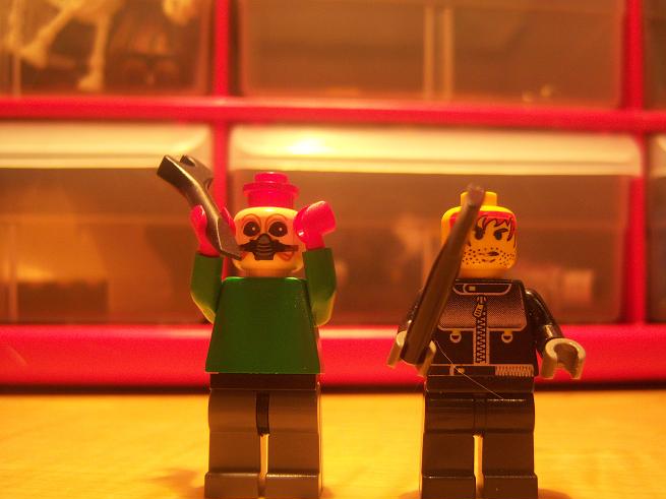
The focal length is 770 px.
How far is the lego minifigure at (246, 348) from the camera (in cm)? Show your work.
Edges: (258, 173), (258, 498)
Physical size ≈ 4.4 cm
Apparent size = 498 - 173 = 325 px
Depth = focal length · physical size / apparent size = 770 · 4.4 / 325 = 10.4 cm
